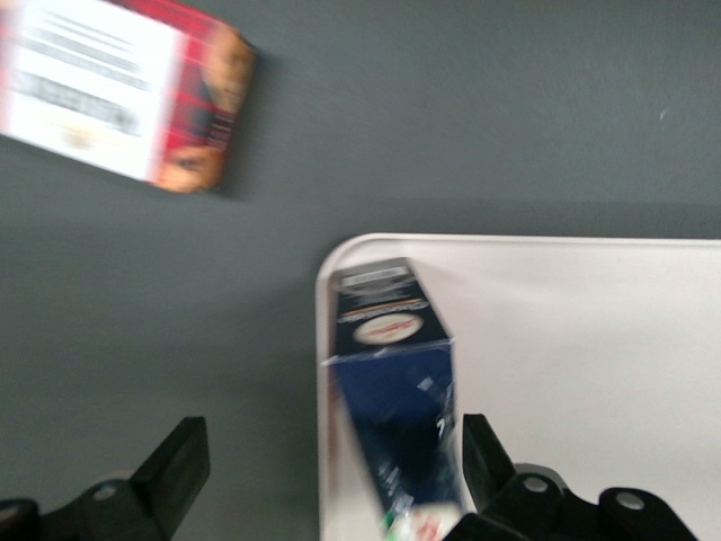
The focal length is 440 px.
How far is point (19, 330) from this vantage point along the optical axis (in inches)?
11.01

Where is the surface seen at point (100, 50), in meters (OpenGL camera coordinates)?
(-0.113, 0.097, -0.187)

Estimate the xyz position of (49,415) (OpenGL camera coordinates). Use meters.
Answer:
(-0.215, -0.095, -0.296)

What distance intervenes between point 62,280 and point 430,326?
24.4cm

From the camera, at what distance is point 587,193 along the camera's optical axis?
0.253 m

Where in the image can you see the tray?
(586, 361)

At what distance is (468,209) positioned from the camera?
254mm

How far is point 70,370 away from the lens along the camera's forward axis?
287 mm

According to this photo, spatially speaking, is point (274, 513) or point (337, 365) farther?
point (274, 513)

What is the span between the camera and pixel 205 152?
0.212 meters

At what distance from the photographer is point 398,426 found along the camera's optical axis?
5.42 inches

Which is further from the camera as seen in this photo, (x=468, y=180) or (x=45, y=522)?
(x=468, y=180)

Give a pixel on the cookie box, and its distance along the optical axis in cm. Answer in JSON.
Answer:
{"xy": [393, 384], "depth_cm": 13.5}

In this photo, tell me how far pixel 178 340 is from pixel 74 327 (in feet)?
0.220

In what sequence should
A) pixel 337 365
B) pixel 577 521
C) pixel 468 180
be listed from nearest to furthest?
pixel 577 521, pixel 337 365, pixel 468 180

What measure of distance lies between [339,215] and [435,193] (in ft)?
0.186

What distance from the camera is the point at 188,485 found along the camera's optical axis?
0.133 m

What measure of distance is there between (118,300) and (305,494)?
184 millimetres

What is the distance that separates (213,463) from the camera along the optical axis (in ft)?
1.000
